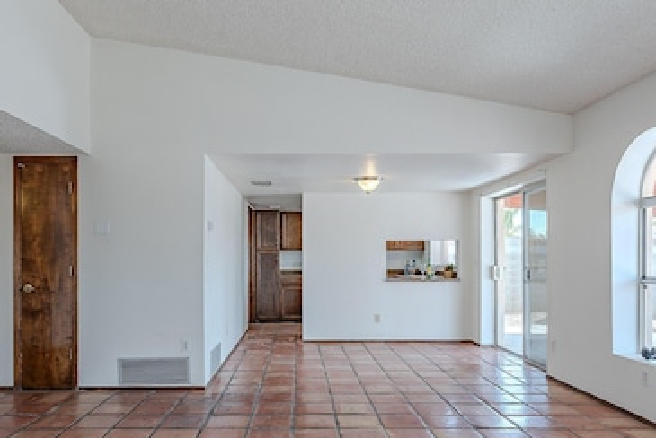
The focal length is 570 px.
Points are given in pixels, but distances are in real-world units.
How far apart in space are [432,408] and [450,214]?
427 cm

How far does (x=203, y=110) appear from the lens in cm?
519

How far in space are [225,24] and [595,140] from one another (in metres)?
3.18

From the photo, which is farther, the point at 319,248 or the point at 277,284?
the point at 277,284

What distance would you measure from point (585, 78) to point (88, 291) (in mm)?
4489

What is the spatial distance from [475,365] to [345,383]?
5.78ft

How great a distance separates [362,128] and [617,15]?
2216 millimetres

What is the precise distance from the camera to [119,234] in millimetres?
5153

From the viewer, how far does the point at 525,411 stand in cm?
446

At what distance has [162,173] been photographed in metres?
5.19

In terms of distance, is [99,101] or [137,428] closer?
[137,428]

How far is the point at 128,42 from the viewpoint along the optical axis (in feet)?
17.0

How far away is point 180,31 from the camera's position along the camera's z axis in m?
4.73

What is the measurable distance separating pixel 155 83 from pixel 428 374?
12.8 ft

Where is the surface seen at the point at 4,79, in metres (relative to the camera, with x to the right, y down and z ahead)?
(-2.09, -0.90, 3.62)

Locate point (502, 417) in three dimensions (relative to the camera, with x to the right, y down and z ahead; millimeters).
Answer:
(1292, 1488, 4289)

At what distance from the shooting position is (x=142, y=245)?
5.15 metres

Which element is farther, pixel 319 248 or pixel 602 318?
pixel 319 248

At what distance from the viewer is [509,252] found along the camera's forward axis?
25.2 ft

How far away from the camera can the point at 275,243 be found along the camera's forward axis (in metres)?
10.7

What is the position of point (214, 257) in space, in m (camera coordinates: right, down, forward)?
(-1.18, 0.41, 5.86)

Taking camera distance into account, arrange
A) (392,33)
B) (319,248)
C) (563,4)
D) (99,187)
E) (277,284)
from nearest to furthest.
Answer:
(563,4) < (392,33) < (99,187) < (319,248) < (277,284)

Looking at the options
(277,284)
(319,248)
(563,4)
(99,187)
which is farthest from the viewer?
(277,284)
